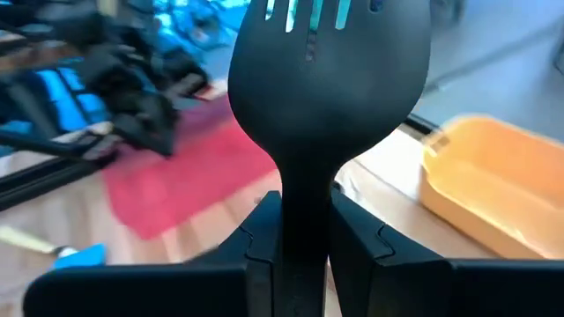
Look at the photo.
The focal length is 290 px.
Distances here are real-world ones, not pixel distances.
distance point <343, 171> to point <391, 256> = 16 in.
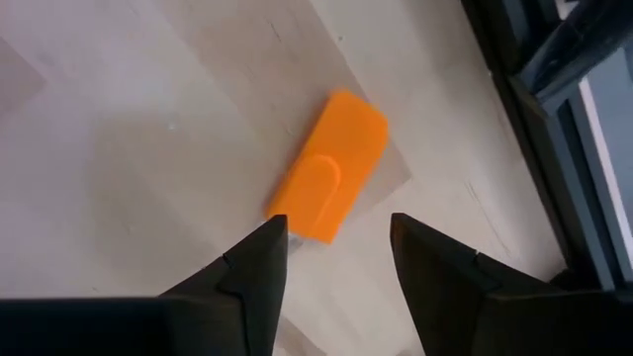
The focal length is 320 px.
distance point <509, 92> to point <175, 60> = 5 in.
